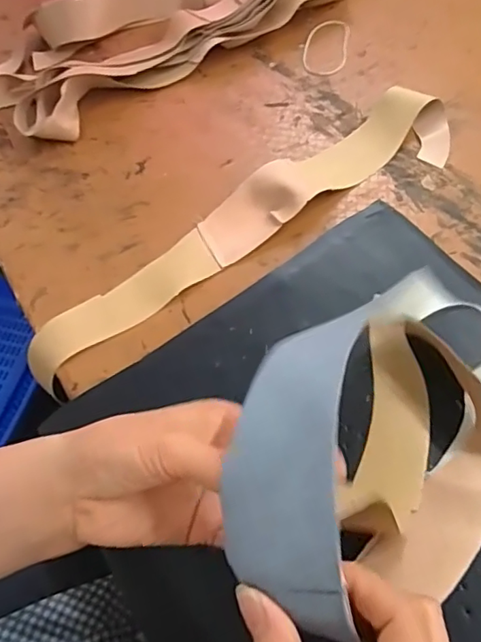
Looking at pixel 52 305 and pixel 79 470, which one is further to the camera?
pixel 52 305

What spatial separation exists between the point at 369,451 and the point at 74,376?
22.2 cm

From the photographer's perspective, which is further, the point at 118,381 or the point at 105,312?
the point at 105,312

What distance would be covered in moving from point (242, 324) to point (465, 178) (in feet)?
0.813

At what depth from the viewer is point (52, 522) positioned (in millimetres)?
295

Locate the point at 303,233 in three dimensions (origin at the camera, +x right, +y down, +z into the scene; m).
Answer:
(0.056, -0.076, 0.450)

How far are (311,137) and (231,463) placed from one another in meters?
0.350

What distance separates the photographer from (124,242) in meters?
0.464

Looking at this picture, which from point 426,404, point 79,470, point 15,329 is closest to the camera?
point 79,470

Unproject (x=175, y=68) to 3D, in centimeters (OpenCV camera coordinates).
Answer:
(-6.8, -26.7, 54.5)

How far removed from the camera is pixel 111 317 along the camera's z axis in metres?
0.432

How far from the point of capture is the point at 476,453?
0.321 meters

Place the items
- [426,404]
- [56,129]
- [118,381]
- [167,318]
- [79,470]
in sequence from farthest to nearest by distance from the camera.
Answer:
[56,129] > [167,318] > [118,381] > [426,404] > [79,470]

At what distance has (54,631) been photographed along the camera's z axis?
0.430m

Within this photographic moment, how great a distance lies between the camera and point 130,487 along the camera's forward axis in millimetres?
276

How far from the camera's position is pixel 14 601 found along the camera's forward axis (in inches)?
17.49

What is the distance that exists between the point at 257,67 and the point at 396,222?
257mm

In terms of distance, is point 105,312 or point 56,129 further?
point 56,129

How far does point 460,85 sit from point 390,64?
0.079 meters

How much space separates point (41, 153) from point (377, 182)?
322mm

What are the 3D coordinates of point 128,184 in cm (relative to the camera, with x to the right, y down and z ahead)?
(-10.2, -12.8, 49.5)

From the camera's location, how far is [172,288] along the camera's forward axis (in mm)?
437

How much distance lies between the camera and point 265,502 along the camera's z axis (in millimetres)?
234
